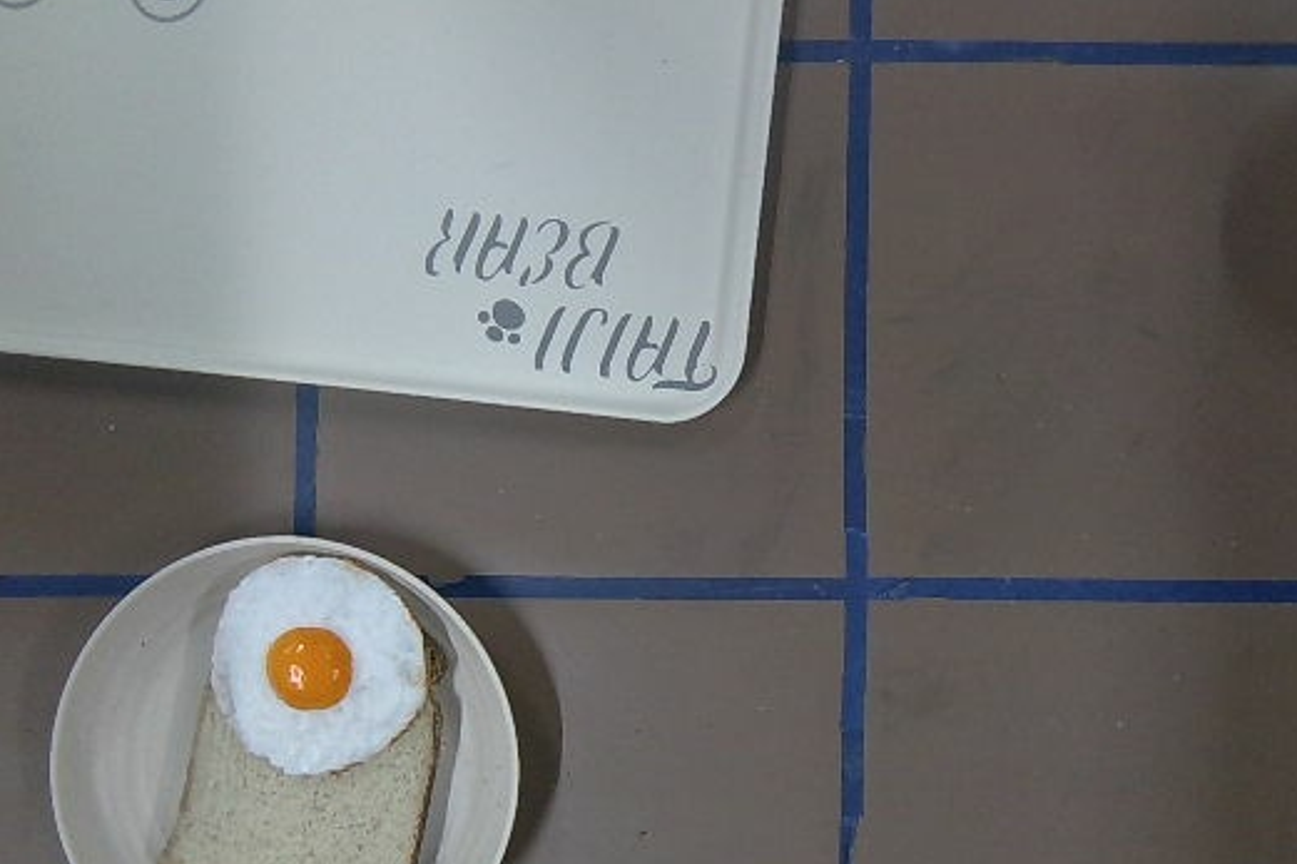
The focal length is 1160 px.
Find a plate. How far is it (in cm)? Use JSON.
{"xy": [133, 695], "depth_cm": 50.6}
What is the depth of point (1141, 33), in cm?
51.4
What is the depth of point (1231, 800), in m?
0.516
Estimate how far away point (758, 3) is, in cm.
51.1
